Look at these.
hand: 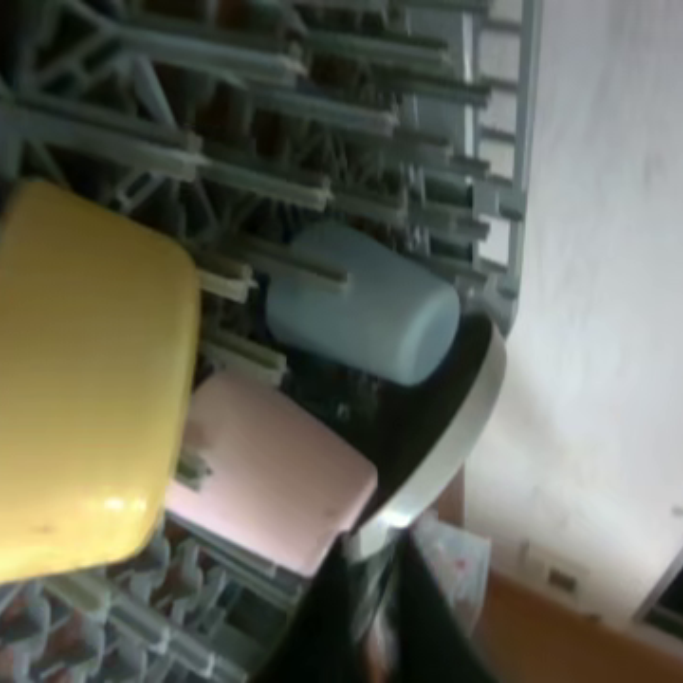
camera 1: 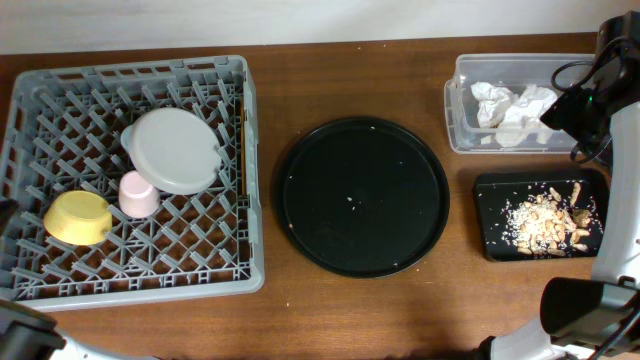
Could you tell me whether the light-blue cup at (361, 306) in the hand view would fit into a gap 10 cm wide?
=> Yep.
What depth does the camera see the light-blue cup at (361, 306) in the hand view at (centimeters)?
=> 30.4 cm.
